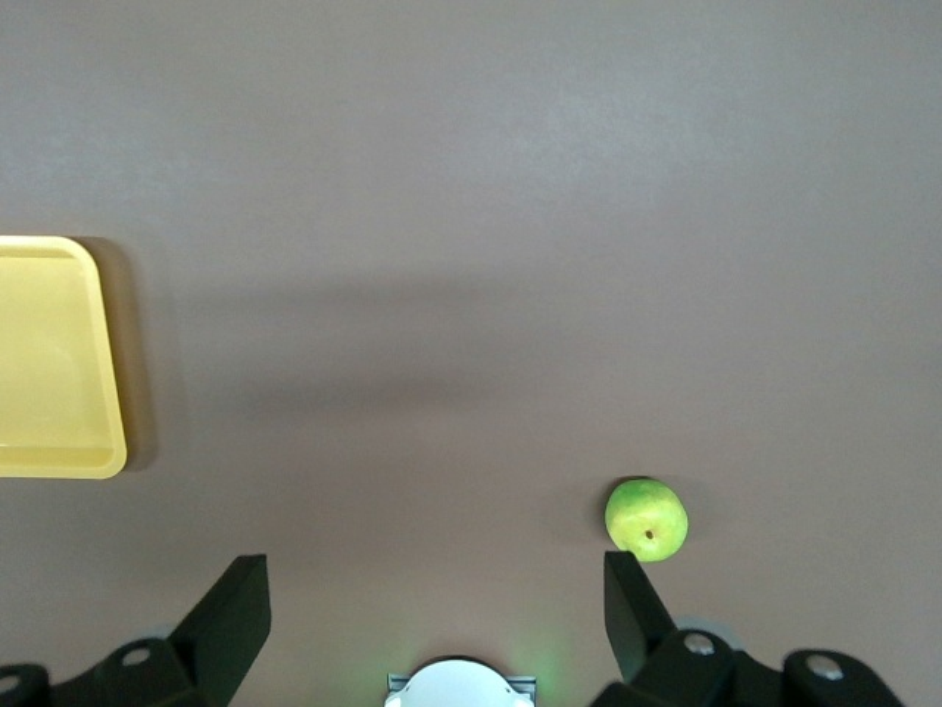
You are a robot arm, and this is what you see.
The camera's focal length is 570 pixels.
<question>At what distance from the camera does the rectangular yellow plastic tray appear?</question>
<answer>63.8 centimetres.</answer>
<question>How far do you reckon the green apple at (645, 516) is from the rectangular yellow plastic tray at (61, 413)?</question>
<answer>65.0 centimetres.</answer>
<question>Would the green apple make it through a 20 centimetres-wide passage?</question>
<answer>Yes.</answer>
